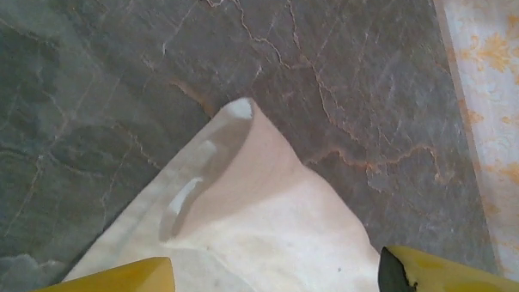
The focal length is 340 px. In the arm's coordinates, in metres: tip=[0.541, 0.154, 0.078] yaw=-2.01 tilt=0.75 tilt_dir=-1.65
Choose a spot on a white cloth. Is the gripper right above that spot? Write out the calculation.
White cloth: at (276, 260)
Where the gripper would land: (212, 223)
Offset right in the picture ≈ 0.038 m
Offset up in the picture ≈ -0.034 m
Picture right, in the arm's axes = (cos(yaw), sin(yaw)) = (cos(-2.01), sin(-2.01)) = (-0.425, -0.905)
Picture up, in the arm's axes = (-sin(yaw), cos(yaw)) = (0.905, -0.425)
Move = offset right × picture right + offset up × picture up = 0.038 × (-0.425, -0.905) + (-0.034) × (0.905, -0.425) = (-0.047, -0.020) m
Target = tip + move = (0.541, 0.154) + (-0.047, -0.020) = (0.494, 0.134) m
Distance to move = √((-0.047)² + (-0.020)²) = 0.051 m
Lined up (within 0.02 m)? 0.051 ≥ 0.02, so no
